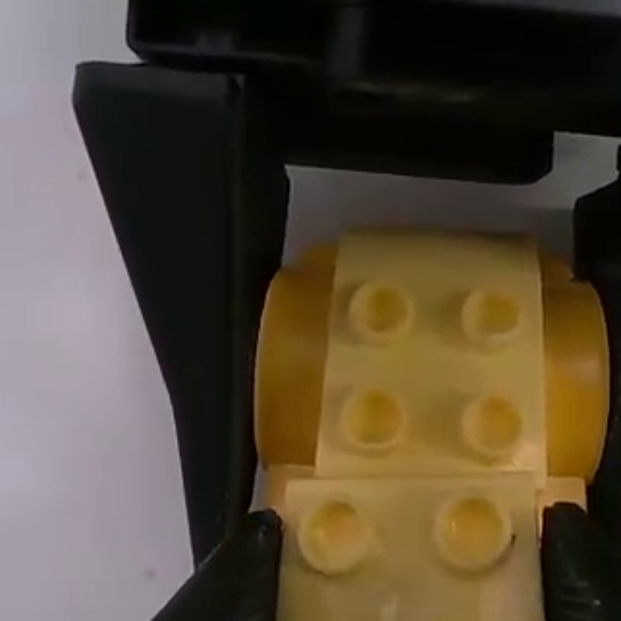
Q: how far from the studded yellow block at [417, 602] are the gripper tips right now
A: approximately 0.3 in
